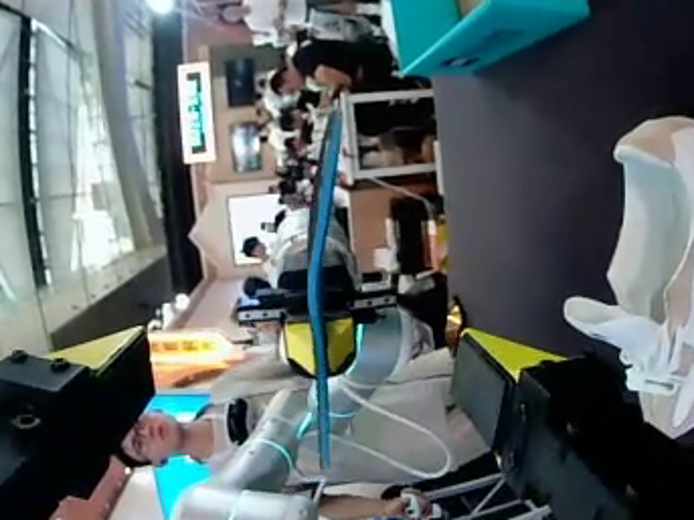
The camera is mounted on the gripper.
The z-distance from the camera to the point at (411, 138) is 110 inches.
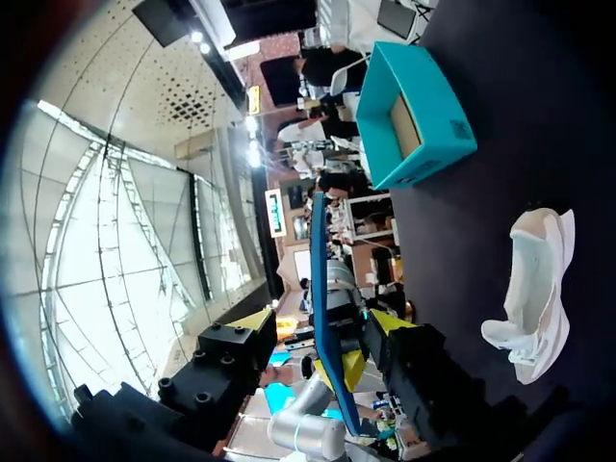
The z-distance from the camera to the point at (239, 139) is 227 inches.
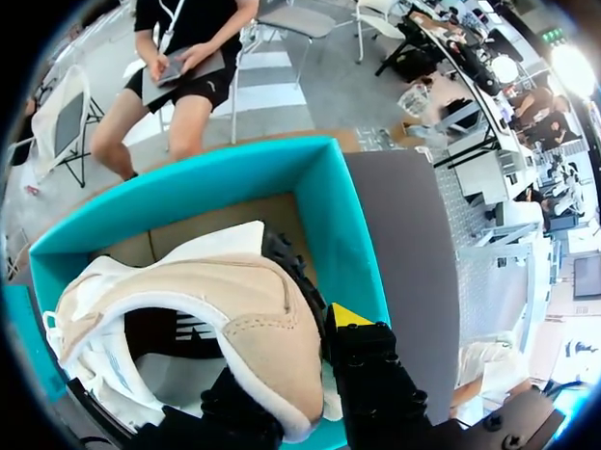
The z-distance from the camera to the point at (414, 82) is 60 inches.
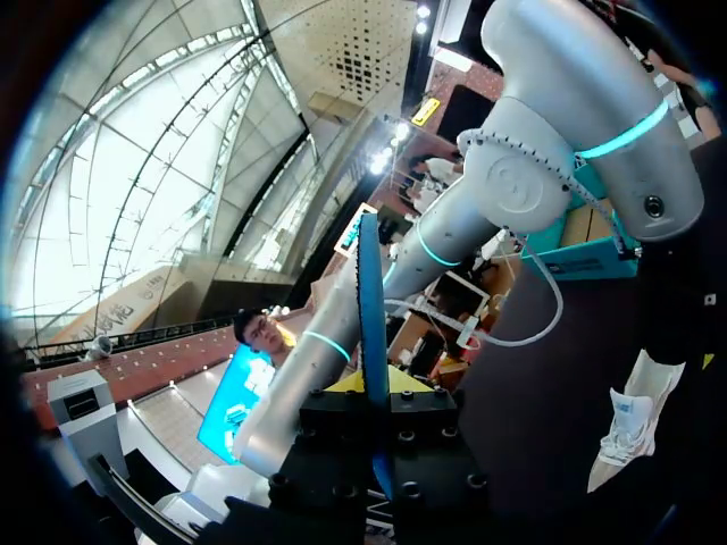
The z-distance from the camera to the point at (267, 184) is 195 inches.
